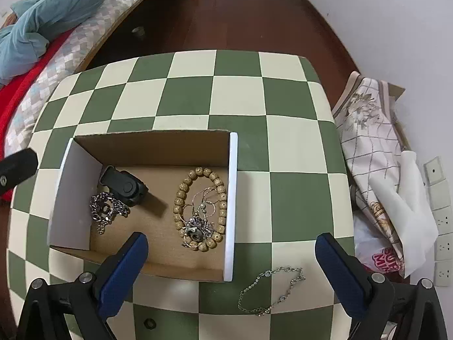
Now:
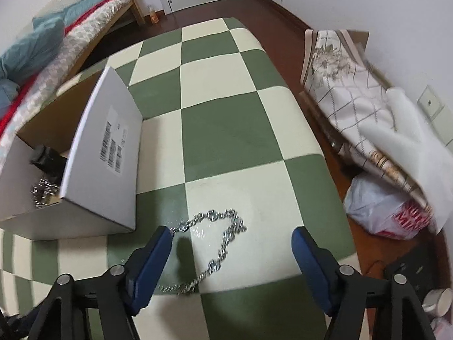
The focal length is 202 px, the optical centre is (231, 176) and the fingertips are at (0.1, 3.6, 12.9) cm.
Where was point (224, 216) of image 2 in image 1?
[294, 270]
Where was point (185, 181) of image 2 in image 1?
[271, 241]
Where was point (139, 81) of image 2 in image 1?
[220, 114]
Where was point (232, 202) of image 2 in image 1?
[301, 262]
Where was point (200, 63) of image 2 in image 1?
[284, 120]
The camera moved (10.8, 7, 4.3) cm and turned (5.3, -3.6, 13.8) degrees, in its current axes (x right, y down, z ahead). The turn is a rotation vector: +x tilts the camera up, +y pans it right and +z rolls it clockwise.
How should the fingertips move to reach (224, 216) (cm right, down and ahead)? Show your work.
In image 1: (294, 270)
Lens distortion: too large to triangulate
Depth by eye: about 13.5 cm
Right of the camera = (x - centre x) * depth / focal length = (224 - 231) * 13.5 / 202 = -0.5 cm
Down from the camera = (y - centre y) * depth / focal length = (216 - 176) * 13.5 / 202 = 2.7 cm
Offset = (right, down, depth) - fingertips = (-0.5, 2.7, 13.5) - (0.1, 3.6, 12.9) = (-0.6, -0.9, 0.6) cm
Is that point where the fingertips would close? maybe
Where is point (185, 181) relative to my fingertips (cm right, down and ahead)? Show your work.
In image 1: (271, 241)
Lens distortion: small
Without the rotation = (271, 241) rotated by (-5.3, 3.6, -13.8) degrees = (303, 250)
Parallax in x = 303 - 185 = 118 px
Pixels from centre = 303 - 231 = 72 px
Depth = (focal length * move right - pixels from centre * move ahead) / parallax = (202 * 10.8 - 72 * 4.3) / 118 = (2181.6 - 309.6) / 118 = 1872 / 118 = 15.9 cm
Right of the camera = (x - centre x) * depth / focal length = (185 - 231) * 15.9 / 202 = -3.6 cm
Down from the camera = (y - centre y) * depth / focal length = (181 - 176) * 15.9 / 202 = 0.4 cm
Offset = (right, down, depth) - fingertips = (-3.6, 0.4, 15.9) - (0.1, 3.6, 12.9) = (-3.7, -3.2, 3.0) cm
Is that point where the fingertips would close? no
